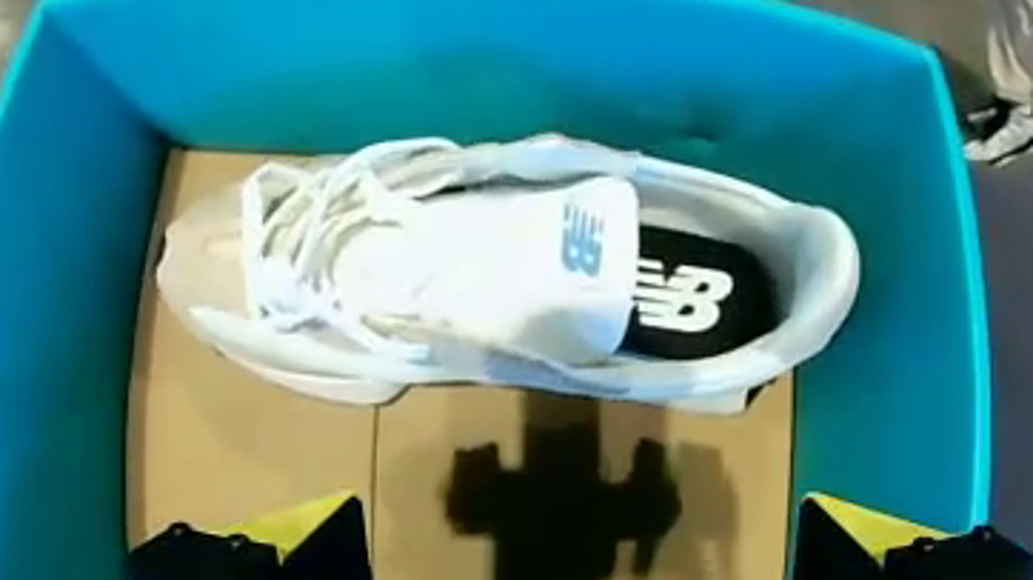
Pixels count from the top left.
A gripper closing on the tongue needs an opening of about 0.053 m.
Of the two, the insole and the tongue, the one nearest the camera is the tongue.
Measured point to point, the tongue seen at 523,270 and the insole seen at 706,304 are 0.096 m apart.
